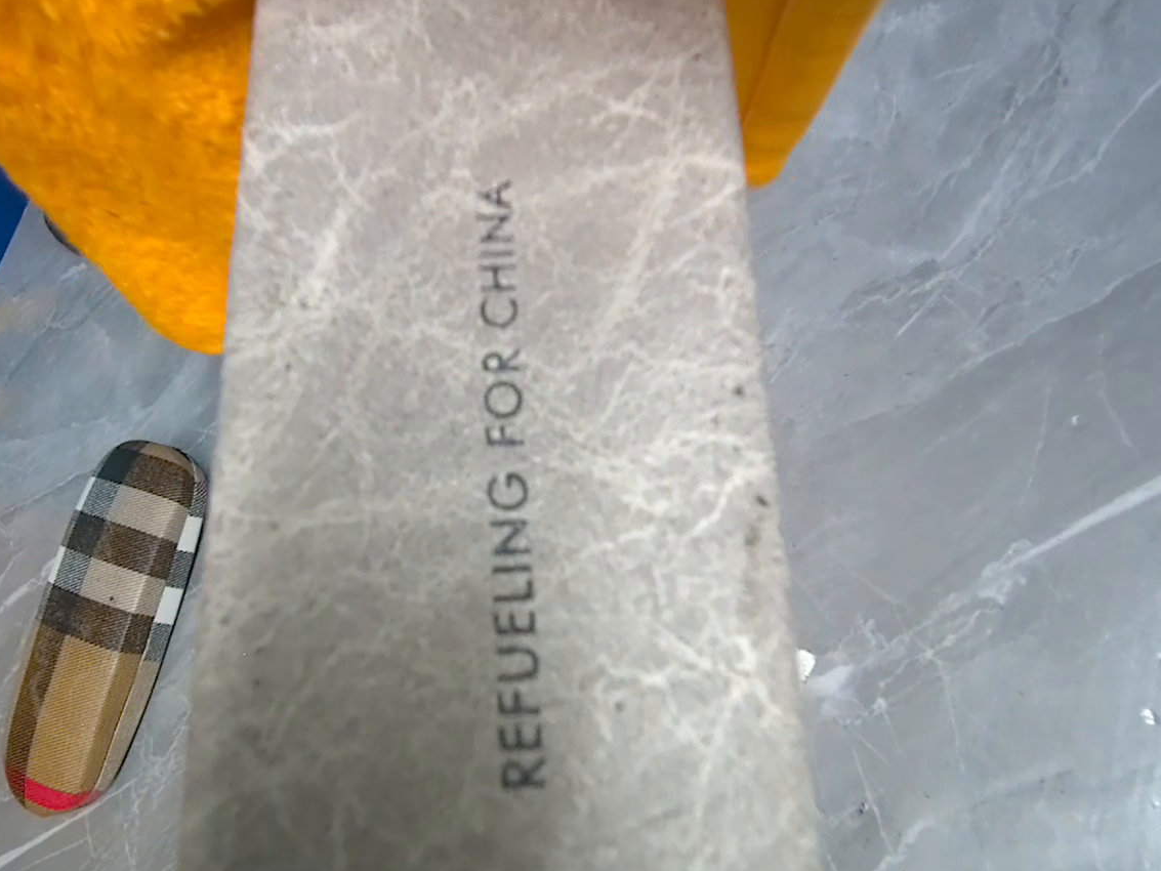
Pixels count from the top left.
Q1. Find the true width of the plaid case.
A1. 5.7 centimeters.

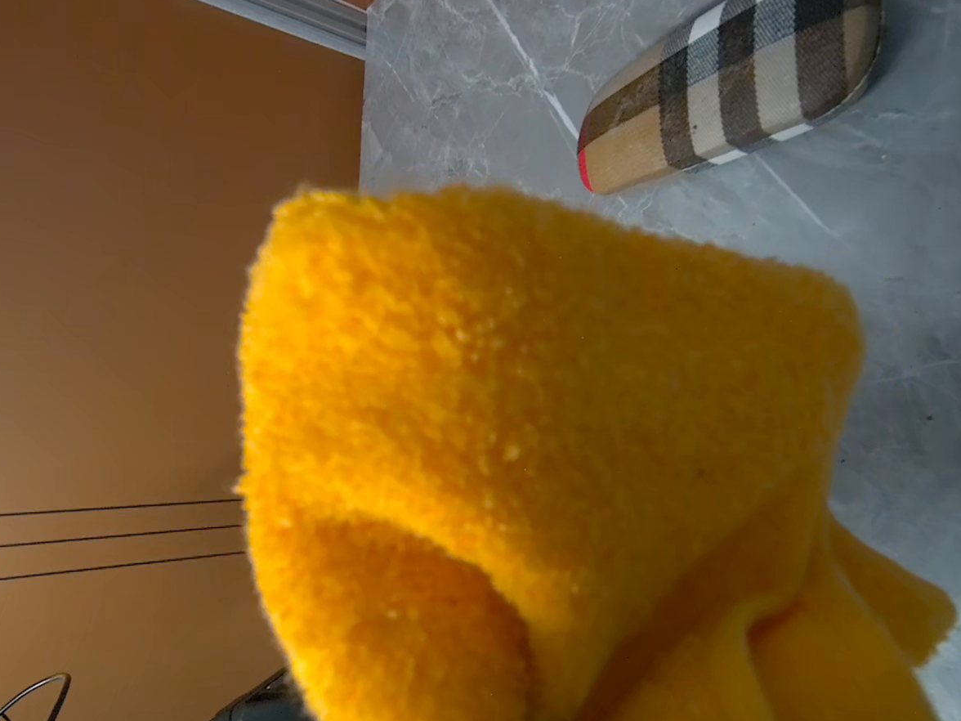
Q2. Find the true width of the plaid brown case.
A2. 6.6 centimeters.

